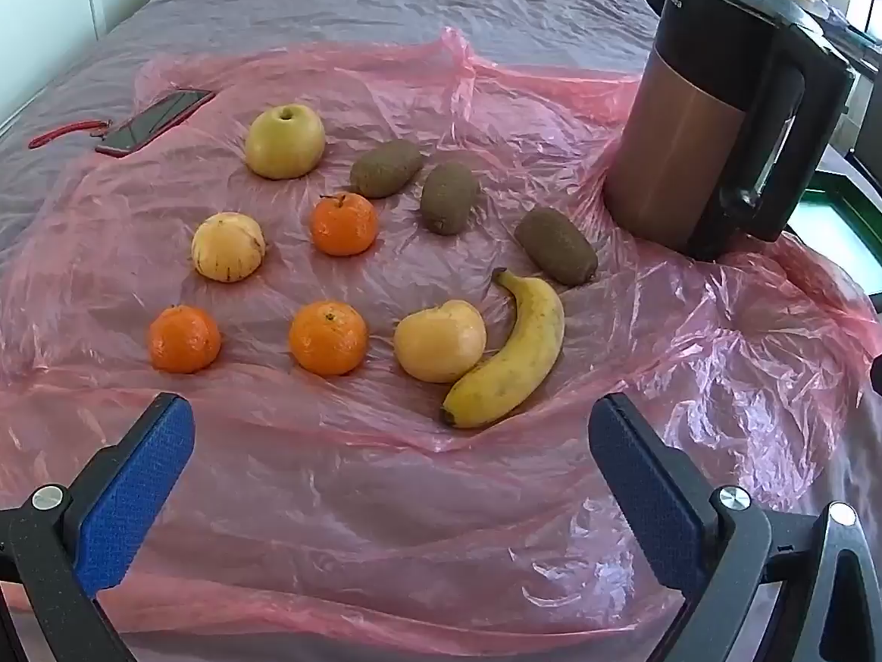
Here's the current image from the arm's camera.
Question: After an up-down flip of the picture, where would the phone sit relative to the kettle: right or left?
(A) left
(B) right
Answer: (A)

Question: A person stands opposite the camera, facing it. Is 'reach right from the phone' the right advice for getting the kettle?
(A) no
(B) yes
Answer: (A)

Question: Suppose the yellow apple gets towed away from the banana. Which side of the yellow apple is at the front, left or right?
(A) left
(B) right
Answer: (A)

Question: From the camera's view, is it untrue that the banana is not to the left of the yellow apple?
(A) yes
(B) no
Answer: (B)

Question: Calling sorted(objects, key=lambda o: o.y) on pixel coordinates with y pointing down, which is last, the banana or the yellow apple?
(A) the yellow apple
(B) the banana
Answer: (B)

Question: In a coordinate system for this image where y increases upward, would the kettle get a lower y value than the banana?
(A) no
(B) yes
Answer: (A)

